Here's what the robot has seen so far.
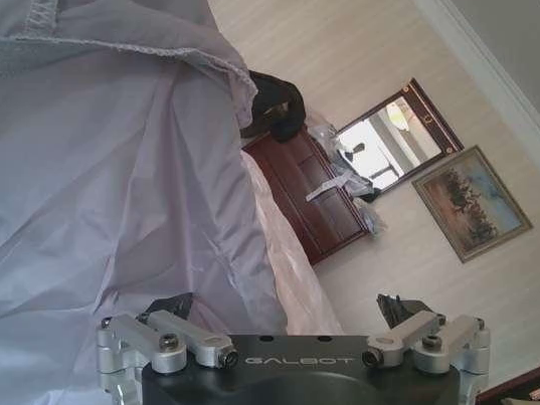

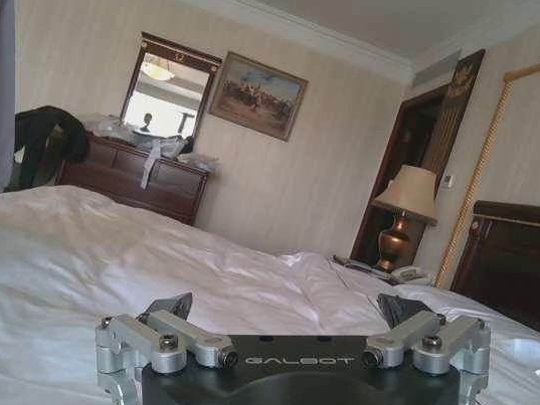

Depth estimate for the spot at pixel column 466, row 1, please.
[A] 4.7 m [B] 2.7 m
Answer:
B
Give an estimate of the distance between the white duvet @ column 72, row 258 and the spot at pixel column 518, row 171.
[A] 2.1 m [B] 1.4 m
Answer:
A
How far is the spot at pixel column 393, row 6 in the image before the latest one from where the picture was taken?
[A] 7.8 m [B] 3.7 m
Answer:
B
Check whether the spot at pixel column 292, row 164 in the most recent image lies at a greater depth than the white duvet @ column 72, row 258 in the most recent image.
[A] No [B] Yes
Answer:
B
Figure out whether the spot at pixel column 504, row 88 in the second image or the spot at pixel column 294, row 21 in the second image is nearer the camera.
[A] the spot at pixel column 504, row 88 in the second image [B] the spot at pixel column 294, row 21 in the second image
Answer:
A
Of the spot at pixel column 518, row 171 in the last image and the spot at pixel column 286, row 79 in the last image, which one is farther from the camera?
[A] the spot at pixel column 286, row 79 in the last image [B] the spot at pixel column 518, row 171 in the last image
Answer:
A
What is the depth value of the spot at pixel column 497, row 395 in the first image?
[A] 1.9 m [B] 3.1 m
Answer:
B
